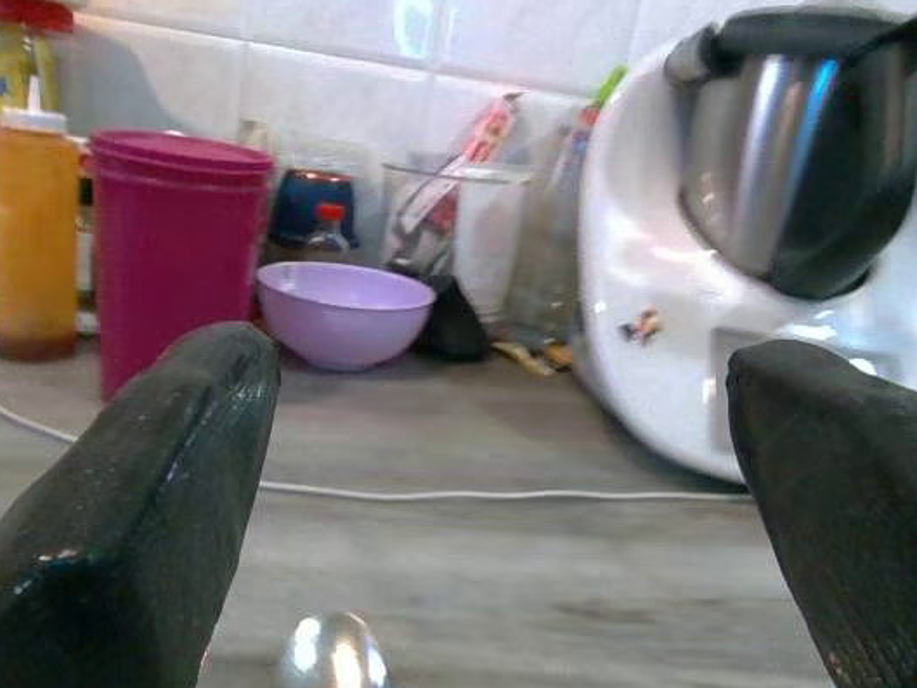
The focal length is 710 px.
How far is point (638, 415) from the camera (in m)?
0.451
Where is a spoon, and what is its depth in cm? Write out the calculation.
Position in the image: (325, 678)
Edges: (274, 679), (389, 679)
Span in pixels = 389 − 274 = 115 px
Real span ≈ 3.8 cm
Distance = focal length × real span ÷ span in pixels = 710 × 3.8 ÷ 115 = 23.5 cm
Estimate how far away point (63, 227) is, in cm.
46.9
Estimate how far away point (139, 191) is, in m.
0.390
